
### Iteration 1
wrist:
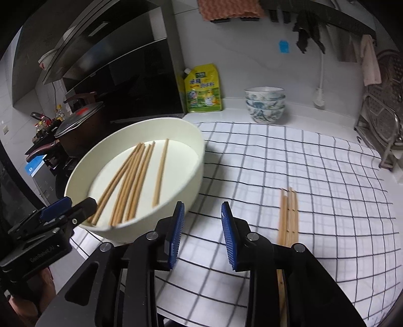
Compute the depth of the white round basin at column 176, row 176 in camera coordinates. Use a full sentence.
Relative to the camera, the white round basin at column 176, row 176 sits at a depth of 276 mm.

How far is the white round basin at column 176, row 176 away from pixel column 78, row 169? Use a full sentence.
The segment joining the white round basin at column 176, row 176 and pixel column 78, row 169 has a length of 231 mm.


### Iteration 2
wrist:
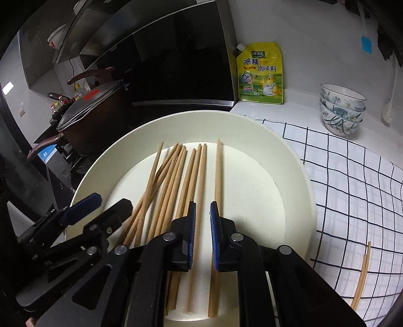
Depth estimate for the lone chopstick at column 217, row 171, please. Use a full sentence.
The distance from the camera to the lone chopstick at column 217, row 171 is 212 mm.

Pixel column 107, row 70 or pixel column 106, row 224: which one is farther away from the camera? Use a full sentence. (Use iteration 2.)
Measured from the camera, the farther of pixel column 107, row 70 and pixel column 106, row 224 is pixel column 107, row 70.

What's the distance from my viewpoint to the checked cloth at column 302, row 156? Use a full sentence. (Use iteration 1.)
Relative to the camera, the checked cloth at column 302, row 156 sits at a depth of 296 mm.

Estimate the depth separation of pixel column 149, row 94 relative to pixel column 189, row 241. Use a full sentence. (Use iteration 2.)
Measured from the camera, pixel column 149, row 94 sits behind pixel column 189, row 241 by 439 mm.

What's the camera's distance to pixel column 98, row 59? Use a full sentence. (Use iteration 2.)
Measured from the camera, pixel column 98, row 59 is 458 mm away.

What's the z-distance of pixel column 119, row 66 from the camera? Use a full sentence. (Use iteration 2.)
Pixel column 119, row 66 sits 456 mm from the camera.

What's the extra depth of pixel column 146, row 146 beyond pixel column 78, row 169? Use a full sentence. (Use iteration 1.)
Relative to pixel column 78, row 169, pixel column 146, row 146 is further back by 103 mm.

